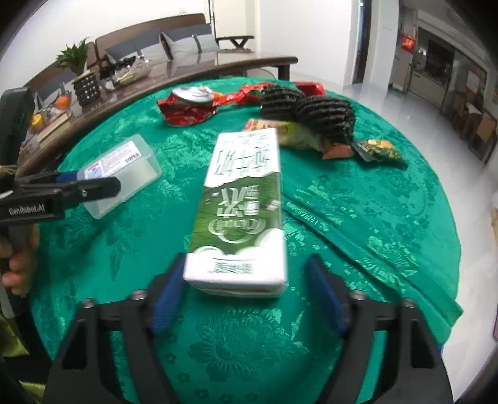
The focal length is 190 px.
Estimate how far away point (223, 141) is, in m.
0.148
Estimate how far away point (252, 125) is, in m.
0.203
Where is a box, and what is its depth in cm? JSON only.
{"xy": [236, 255], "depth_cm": 8.7}
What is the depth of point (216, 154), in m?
0.137
